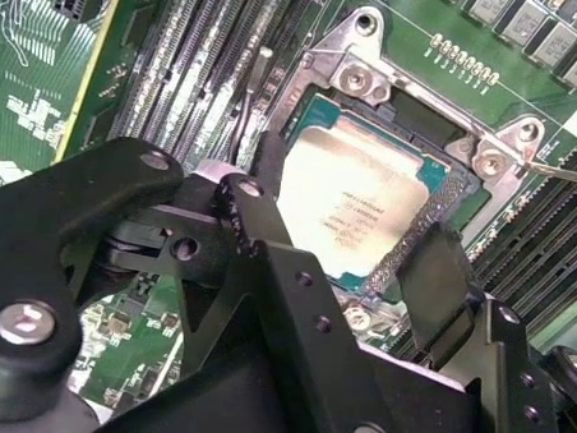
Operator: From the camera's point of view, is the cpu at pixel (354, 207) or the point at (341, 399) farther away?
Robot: The cpu at pixel (354, 207)
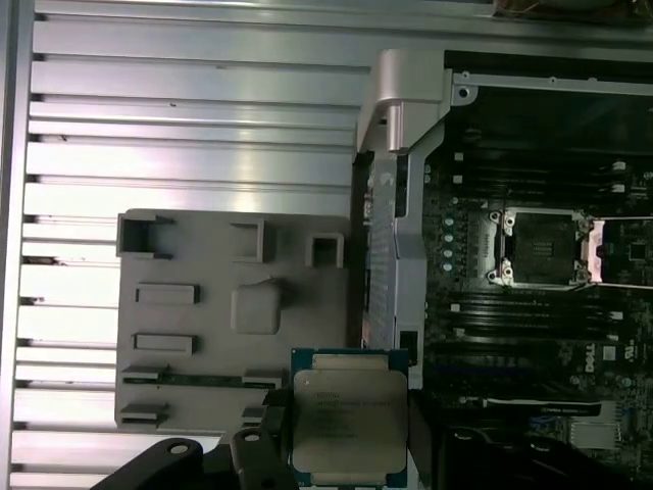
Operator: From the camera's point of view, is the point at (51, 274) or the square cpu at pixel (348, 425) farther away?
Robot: The point at (51, 274)
